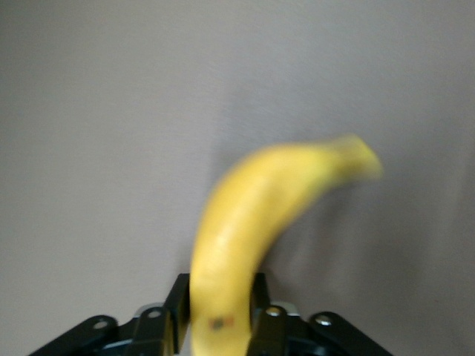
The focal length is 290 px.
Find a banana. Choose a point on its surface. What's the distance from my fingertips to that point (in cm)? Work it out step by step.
Where the fingertips would meet: pixel (221, 289), depth ≈ 16.4 cm
Banana: pixel (271, 187), depth ≈ 13.6 cm
Forward = object depth - fingertip depth = 13.6 - 16.4 = -2.8 cm
Right of the fingertips ≈ 2.5 cm
Down from the fingertips ≈ -5.9 cm
Distance = √(forward² + right² + down²) = √((-2.8)² + 2.5² + (-5.9)²) = 7.0 cm
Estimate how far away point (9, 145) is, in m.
0.187
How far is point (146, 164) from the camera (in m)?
0.173
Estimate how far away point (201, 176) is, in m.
0.168
